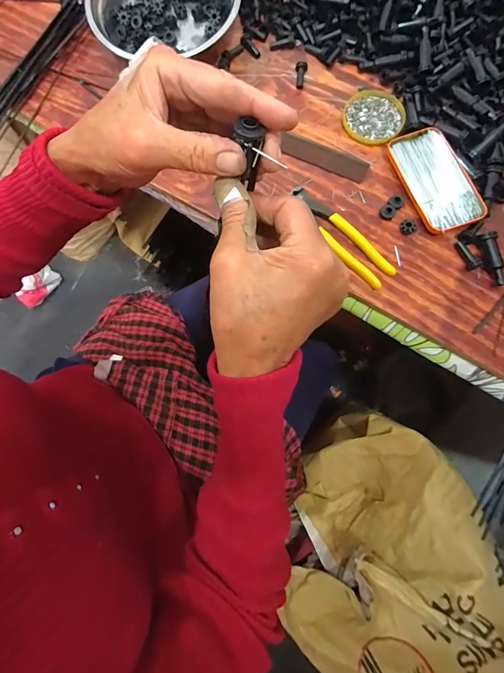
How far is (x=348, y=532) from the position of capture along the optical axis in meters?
0.690

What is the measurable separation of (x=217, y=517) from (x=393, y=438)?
428 mm

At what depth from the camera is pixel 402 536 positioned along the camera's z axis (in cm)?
64.6

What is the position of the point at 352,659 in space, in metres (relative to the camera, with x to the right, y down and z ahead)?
(0.150, 0.473, 0.622)

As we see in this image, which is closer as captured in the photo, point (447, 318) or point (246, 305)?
point (246, 305)

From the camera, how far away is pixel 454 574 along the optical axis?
57.0cm

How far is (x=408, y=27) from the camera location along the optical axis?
18.62 inches

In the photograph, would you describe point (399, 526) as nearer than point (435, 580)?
No

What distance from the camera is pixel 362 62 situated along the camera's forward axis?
0.490m

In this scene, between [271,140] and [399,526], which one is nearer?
[271,140]

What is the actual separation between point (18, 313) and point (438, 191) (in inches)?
51.07

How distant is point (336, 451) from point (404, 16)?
0.717 meters

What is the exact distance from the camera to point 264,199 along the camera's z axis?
0.220 m

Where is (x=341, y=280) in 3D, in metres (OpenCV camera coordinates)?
(0.053, -0.036, 0.212)

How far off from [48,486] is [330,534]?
0.590 metres

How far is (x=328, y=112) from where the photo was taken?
48.7 centimetres

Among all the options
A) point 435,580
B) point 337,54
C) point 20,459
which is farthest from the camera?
point 435,580

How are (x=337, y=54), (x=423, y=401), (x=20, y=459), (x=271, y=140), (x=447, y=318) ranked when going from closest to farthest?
(x=271, y=140) < (x=20, y=459) < (x=447, y=318) < (x=337, y=54) < (x=423, y=401)

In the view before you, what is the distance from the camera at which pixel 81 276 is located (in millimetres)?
1259

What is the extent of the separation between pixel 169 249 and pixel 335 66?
0.845 metres

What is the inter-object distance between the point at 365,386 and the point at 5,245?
3.533 ft

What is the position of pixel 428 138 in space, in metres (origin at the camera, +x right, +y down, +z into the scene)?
(0.238, -0.271, 0.457)

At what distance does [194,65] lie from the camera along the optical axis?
18.2 centimetres
